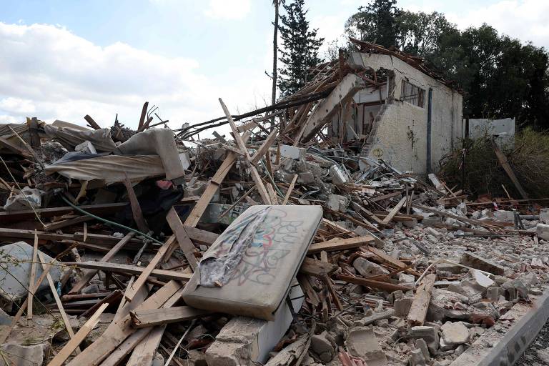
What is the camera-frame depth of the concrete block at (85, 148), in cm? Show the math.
Edges: (75, 148), (97, 152)
Physical size parallel to the image plane ≈ 32.6 cm
Apparent size = sqrt((97 - 75)^2 + (152 - 148)^2) = 22 px
Focal length ≈ 380 px
Depth = focal length * physical size / apparent size = 380 * 32.6 / 22 = 563.1 cm
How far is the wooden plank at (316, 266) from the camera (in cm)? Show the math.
Edges: (301, 264), (334, 273)
Physical size parallel to the image plane ≈ 32.0 cm
Apparent size = sqrt((334 - 301)^2 + (273 - 264)^2) = 34 px
Depth = focal length * physical size / apparent size = 380 * 32.0 / 34 = 357.6 cm
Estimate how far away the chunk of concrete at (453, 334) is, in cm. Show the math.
Edges: (441, 333), (470, 333)
Physical size parallel to the image plane ≈ 24.7 cm
Apparent size = 470 - 441 = 29 px
Depth = focal length * physical size / apparent size = 380 * 24.7 / 29 = 323.7 cm
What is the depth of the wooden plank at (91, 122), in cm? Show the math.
Edges: (85, 115), (98, 129)
Physical size parallel to the image plane ≈ 33.9 cm
Apparent size = sqrt((98 - 85)^2 + (129 - 115)^2) = 19 px
Depth = focal length * physical size / apparent size = 380 * 33.9 / 19 = 678.0 cm
